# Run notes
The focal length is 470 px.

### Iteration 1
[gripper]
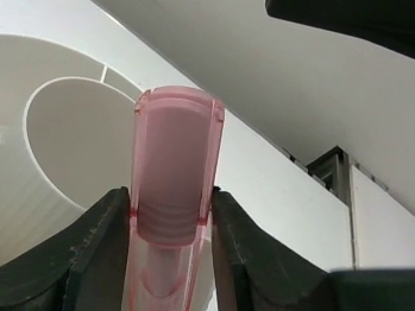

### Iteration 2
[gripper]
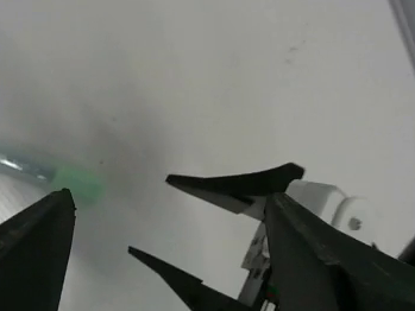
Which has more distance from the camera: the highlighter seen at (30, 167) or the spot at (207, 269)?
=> Probably the spot at (207, 269).
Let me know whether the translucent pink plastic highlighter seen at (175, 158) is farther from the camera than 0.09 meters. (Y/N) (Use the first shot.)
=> Y
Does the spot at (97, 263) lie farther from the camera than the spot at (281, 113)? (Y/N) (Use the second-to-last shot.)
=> N
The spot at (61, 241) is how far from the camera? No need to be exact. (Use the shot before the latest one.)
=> The camera is 0.10 meters from the spot at (61, 241).
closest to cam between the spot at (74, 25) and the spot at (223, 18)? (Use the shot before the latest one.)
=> The spot at (74, 25) is the nearer one.
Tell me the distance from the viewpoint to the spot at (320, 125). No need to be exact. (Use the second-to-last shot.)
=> Approximately 0.56 meters.
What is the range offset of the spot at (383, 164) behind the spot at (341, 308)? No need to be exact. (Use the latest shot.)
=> The gap is 0.55 meters.
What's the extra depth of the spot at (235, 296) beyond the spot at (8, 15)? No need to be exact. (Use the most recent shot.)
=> Looks like 0.14 meters.
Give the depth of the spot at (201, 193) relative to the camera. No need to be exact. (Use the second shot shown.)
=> I'd say 0.33 meters.
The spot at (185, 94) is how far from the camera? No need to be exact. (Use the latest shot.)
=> Looks like 0.44 meters.
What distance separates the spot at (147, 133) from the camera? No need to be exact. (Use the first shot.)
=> Maybe 0.14 meters.
